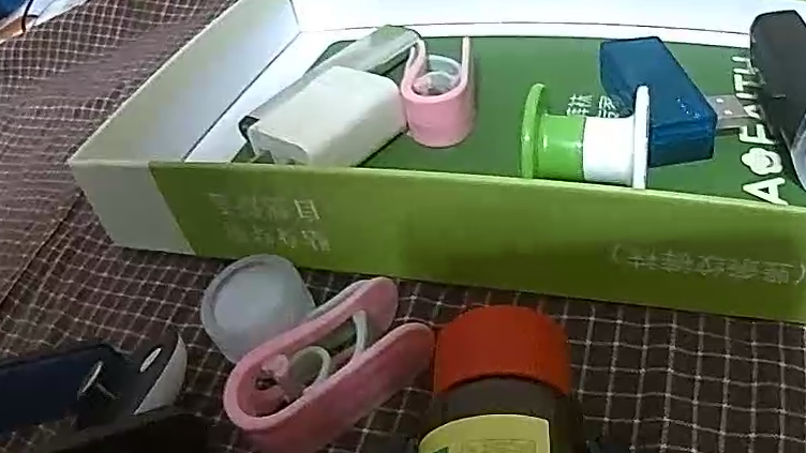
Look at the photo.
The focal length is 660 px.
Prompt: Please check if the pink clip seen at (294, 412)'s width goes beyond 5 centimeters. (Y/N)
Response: N.

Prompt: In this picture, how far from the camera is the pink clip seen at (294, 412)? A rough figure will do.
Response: 13 centimeters.

